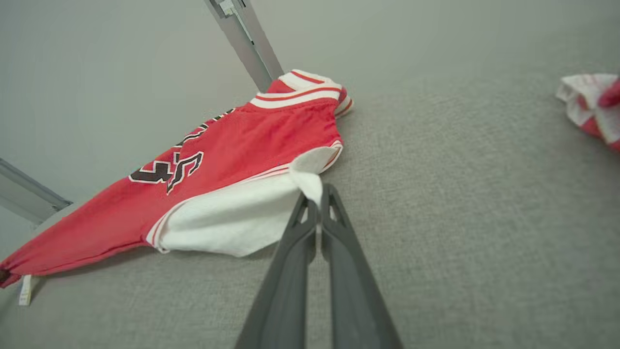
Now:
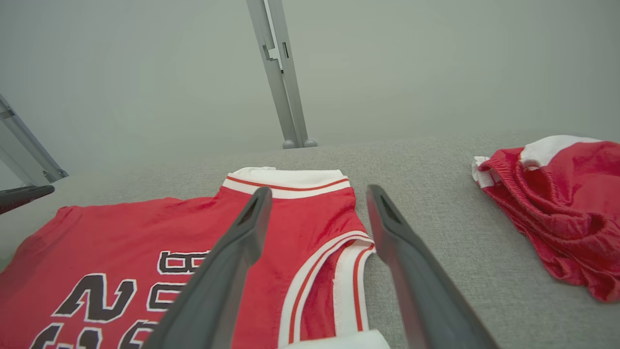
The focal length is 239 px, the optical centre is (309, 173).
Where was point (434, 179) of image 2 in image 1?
[496, 135]
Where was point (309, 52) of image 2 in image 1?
out of view
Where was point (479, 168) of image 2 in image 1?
[602, 102]
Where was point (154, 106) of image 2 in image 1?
[123, 114]
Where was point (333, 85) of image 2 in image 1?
[314, 28]
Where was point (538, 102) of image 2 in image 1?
out of view
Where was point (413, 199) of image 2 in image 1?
[468, 186]
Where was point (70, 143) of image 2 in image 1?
[64, 173]
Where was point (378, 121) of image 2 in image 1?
[382, 62]
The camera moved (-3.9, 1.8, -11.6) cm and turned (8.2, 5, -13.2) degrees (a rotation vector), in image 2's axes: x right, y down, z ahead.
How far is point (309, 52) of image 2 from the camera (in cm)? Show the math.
In image 1: out of view, so can't triangulate
Depth ≈ 57.9 cm
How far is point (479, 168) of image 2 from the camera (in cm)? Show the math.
In image 1: (602, 102)
Lens distortion: too large to triangulate
Depth ≈ 22.8 cm
